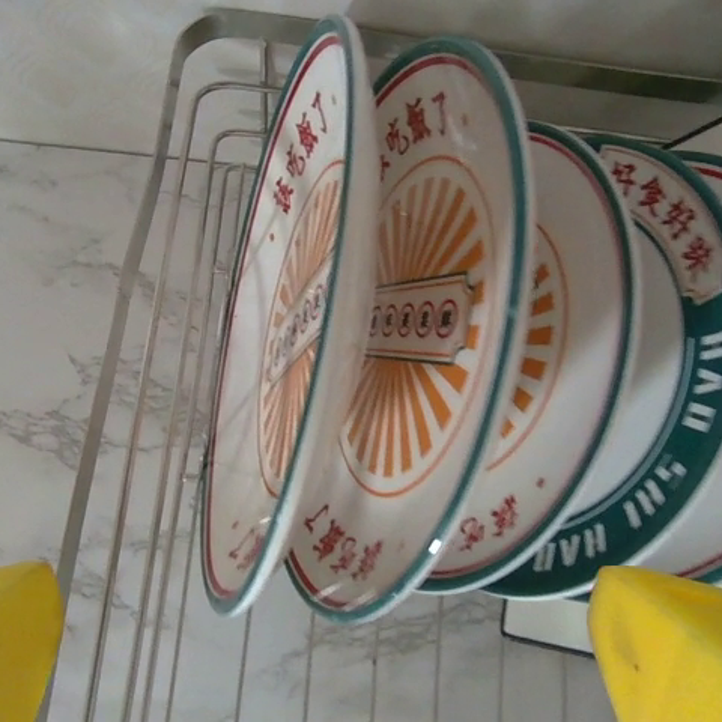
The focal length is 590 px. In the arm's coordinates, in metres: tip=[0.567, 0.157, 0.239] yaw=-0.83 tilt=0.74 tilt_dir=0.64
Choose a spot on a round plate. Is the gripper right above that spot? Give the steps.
Round plate: pixel (677, 420)
Where the gripper would land: (287, 567)
Error right in the image ≈ 0.116 m
Error up in the image ≈ 0.047 m
Image right, in the arm's axes = (cos(yaw), sin(yaw)) = (cos(-0.83), sin(-0.83)) = (0.675, -0.738)
Image up, in the arm's axes = (-sin(yaw), cos(yaw)) = (0.738, 0.675)
Move = error right × image right + error up × image up = 0.116 × (0.675, -0.738) + 0.047 × (0.738, 0.675) = (0.113, -0.054) m
Target = tip + move = (0.567, 0.157) + (0.113, -0.054) = (0.680, 0.103) m
Length of the move = √(0.113² + (-0.054)²) = 0.125 m
Lined up (within 0.02 m)? 0.125 ≥ 0.02, so no
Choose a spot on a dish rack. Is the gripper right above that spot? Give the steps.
Dish rack: pixel (674, 104)
Where the gripper would land: (287, 567)
Error right in the image ≈ 0.174 m
Error up in the image ≈ 0.209 m
Image right, in the arm's axes = (cos(yaw), sin(yaw)) = (cos(-0.83), sin(-0.83)) = (0.675, -0.738)
Image up, in the arm's axes = (-sin(yaw), cos(yaw)) = (0.738, 0.675)
Move = error right × image right + error up × image up = 0.174 × (0.675, -0.738) + 0.209 × (0.738, 0.675) = (0.272, 0.013) m
Target = tip + move = (0.567, 0.157) + (0.272, 0.013) = (0.839, 0.170) m
Length of the move = √(0.272² + 0.013²) = 0.272 m
Lined up (within 0.02 m)? 0.272 ≥ 0.02, so no
